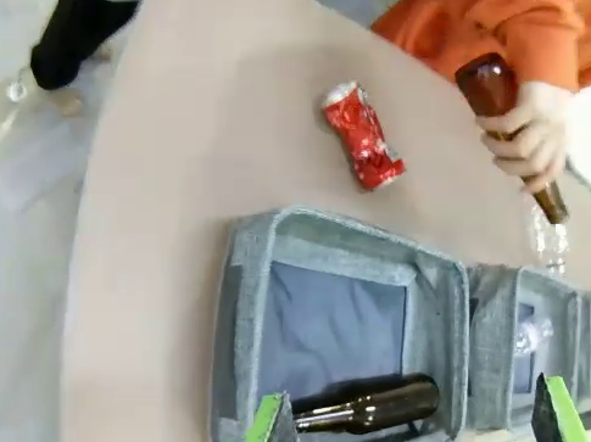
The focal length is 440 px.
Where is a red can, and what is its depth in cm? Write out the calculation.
Position in the image: (378, 166)
Endpoints: (335, 88), (387, 182)
Size in the image = sqrt((387 - 335)^2 + (182 - 88)^2) = 107 px
Real size ≈ 12.4 cm
Distance from the camera = focal length * real size / size in the image = 440 * 12.4 / 107 = 51.0 cm
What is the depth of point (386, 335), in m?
0.512
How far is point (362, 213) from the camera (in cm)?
51.8
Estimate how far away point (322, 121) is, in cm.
49.8
